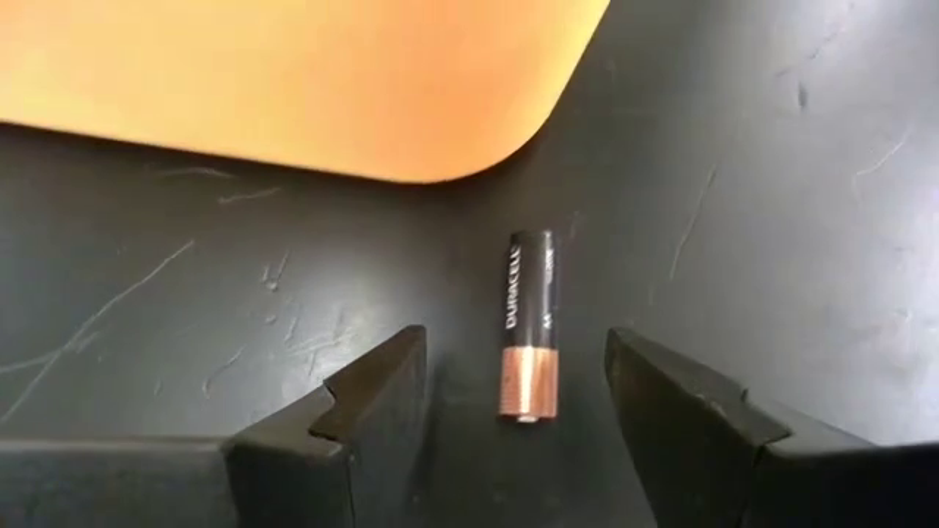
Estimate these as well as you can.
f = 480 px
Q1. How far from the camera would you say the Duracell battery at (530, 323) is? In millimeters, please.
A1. Close to 132 mm.

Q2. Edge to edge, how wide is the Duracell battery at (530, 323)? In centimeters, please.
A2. My estimate is 1.4 cm.

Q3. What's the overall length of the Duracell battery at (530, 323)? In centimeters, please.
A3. Roughly 5.4 cm.

